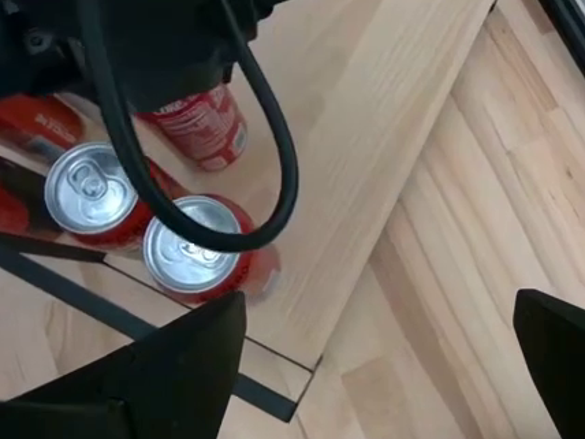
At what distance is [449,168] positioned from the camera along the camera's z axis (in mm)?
414

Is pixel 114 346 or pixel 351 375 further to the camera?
pixel 114 346

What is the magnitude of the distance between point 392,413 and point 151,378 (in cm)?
35.5

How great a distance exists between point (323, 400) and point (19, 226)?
29.1cm

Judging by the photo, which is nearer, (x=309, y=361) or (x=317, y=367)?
(x=309, y=361)

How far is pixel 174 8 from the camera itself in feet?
0.597

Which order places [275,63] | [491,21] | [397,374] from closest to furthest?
[397,374]
[275,63]
[491,21]

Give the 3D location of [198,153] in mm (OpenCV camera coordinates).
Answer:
(-68, -49, 344)

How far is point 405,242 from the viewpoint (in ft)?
1.324

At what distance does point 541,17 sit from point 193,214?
0.417 m

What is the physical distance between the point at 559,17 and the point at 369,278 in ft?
1.076

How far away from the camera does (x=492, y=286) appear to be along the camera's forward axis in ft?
1.264

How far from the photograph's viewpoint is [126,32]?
18.0 centimetres

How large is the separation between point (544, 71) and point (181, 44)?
0.388 metres

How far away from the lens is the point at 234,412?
390 millimetres

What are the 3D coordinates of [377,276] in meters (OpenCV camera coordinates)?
(0.079, 0.053, 0.400)

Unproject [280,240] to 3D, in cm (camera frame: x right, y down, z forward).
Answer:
(-0.8, 1.7, 37.4)

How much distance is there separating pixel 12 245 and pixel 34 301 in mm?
200

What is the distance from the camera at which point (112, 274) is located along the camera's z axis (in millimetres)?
432

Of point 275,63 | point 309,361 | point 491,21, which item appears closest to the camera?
point 309,361

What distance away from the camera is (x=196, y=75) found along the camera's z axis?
0.202 meters

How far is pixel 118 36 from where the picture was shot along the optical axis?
0.588ft
